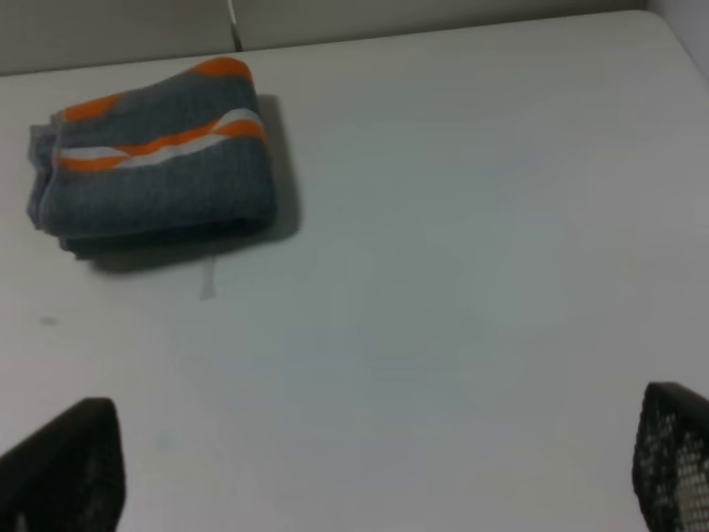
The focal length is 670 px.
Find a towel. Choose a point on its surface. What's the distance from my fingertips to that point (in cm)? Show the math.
Where the fingertips would meet: at (378, 441), depth ≈ 12.0 cm
Towel: at (161, 163), depth ≈ 50.5 cm
Forward = object depth - fingertip depth = 50.5 - 12.0 = 38.5 cm
Right of the fingertips ≈ -14.9 cm
Down from the fingertips ≈ -11.1 cm
Total distance = sqrt(forward^2 + right^2 + down^2) = sqrt(38.5^2 + (-14.9)^2 + (-11.1)^2) = 42.7 cm
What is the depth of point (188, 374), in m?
0.42
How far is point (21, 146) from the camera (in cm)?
59.7
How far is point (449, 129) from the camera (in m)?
0.56
